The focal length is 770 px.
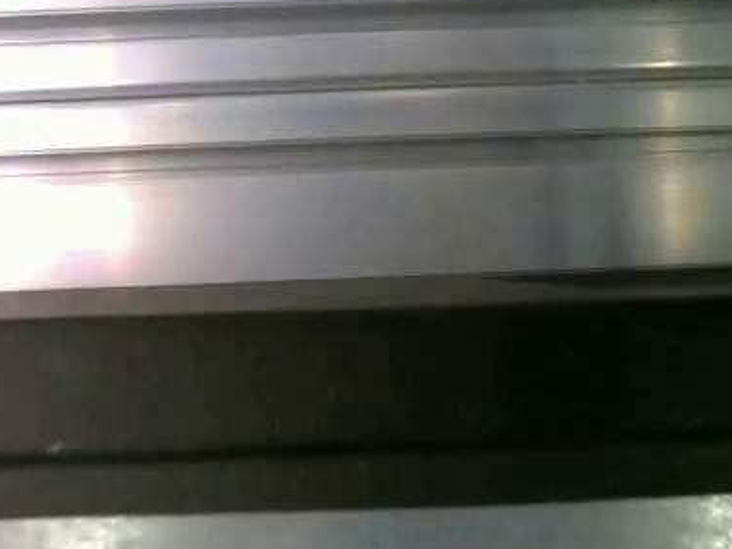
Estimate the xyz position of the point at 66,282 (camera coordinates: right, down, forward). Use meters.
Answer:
(-0.088, 0.002, 0.232)

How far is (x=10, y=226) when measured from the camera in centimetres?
23.2

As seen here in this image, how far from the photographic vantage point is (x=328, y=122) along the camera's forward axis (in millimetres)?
226

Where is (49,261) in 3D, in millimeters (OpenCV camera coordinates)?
(-93, -4, 232)

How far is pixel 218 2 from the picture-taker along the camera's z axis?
0.729ft

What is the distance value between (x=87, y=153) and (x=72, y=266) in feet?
0.111

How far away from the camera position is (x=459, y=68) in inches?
8.77

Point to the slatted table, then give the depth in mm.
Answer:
[420, 76], 223 mm

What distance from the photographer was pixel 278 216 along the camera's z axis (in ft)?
0.751

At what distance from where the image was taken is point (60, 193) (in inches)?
9.11

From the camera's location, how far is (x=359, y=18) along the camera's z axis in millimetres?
222

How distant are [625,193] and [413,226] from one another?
0.211 ft

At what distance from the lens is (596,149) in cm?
22.4

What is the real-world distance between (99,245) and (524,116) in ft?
0.432
